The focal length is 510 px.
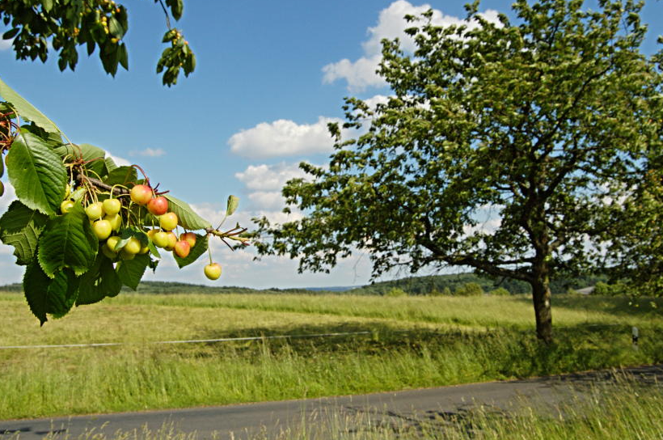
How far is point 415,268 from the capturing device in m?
14.4

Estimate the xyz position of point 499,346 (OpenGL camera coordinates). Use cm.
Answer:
(433, -327, -1308)

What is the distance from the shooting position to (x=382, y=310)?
29776 millimetres

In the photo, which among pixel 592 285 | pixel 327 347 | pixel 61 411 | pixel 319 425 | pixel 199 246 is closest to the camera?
pixel 199 246

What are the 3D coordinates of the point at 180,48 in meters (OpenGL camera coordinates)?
(-1.26, 1.43, -4.25)

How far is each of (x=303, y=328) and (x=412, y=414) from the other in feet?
50.5

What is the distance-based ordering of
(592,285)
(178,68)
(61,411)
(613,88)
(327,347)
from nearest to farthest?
(178,68) < (61,411) < (613,88) < (327,347) < (592,285)

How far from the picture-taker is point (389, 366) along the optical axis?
38.0ft

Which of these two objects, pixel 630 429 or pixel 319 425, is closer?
pixel 630 429

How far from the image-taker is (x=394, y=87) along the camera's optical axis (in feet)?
47.0

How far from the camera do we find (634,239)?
13.8 meters

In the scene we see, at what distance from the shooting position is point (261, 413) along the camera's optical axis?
8.56 meters

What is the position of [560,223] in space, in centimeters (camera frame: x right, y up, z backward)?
(628, -10, -1385)

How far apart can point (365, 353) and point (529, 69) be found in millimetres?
8566

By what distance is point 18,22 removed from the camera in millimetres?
3820

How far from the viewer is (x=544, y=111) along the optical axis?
11.2 meters

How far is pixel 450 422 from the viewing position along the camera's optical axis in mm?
6590

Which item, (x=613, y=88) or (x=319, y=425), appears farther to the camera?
(x=613, y=88)

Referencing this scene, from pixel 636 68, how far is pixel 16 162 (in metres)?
8.44

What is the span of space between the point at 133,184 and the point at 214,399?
9.49 meters

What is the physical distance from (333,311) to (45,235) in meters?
30.4

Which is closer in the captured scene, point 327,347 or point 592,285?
point 327,347

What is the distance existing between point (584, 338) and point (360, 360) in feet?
30.0
